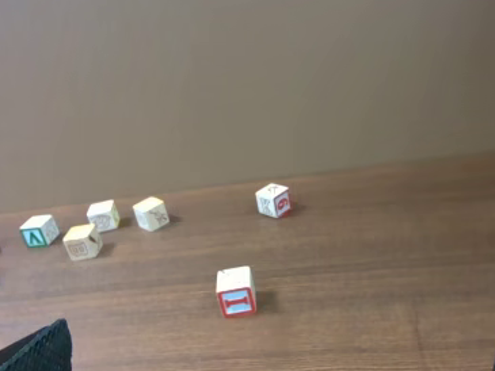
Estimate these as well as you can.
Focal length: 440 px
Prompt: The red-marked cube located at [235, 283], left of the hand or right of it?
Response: left

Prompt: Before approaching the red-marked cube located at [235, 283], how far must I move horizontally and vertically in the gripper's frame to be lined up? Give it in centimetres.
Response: left by 4.4, then down by 16.4

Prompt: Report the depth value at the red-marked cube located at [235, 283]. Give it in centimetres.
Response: 38.3

